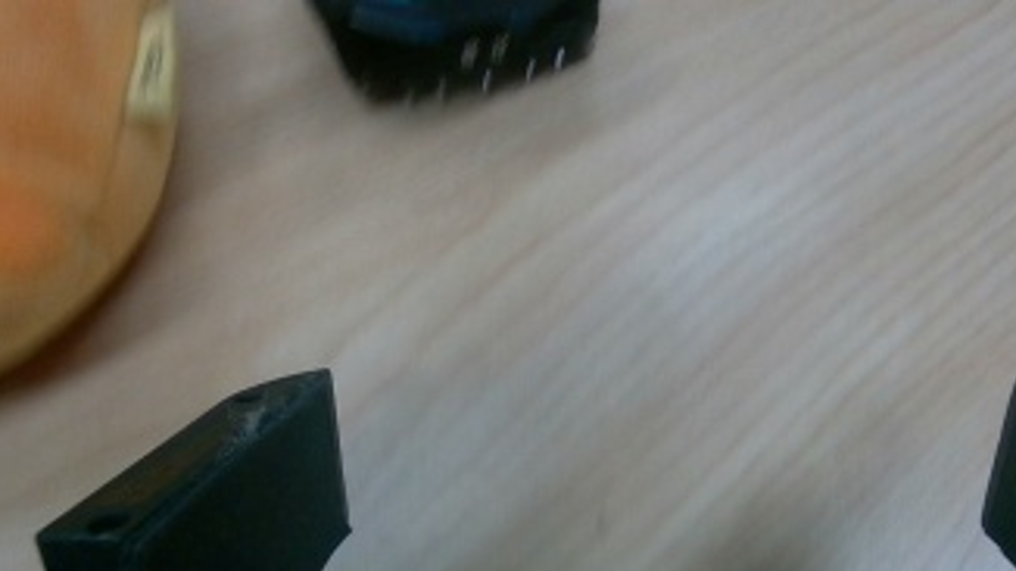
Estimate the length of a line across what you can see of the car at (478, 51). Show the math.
Physical size: about 6.1 cm
Edges: (338, 51), (587, 51)
Apparent size = 587 - 338 = 249 px
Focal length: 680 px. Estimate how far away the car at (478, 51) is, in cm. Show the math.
Distance = focal length * physical size / apparent size = 680 * 6.1 / 249 = 16.7 cm
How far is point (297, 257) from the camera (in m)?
0.151
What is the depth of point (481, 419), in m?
0.136
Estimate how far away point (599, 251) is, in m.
0.153
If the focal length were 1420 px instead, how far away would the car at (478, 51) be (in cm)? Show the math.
Distance = focal length * physical size / apparent size = 1420 * 6.1 / 249 = 34.8 cm
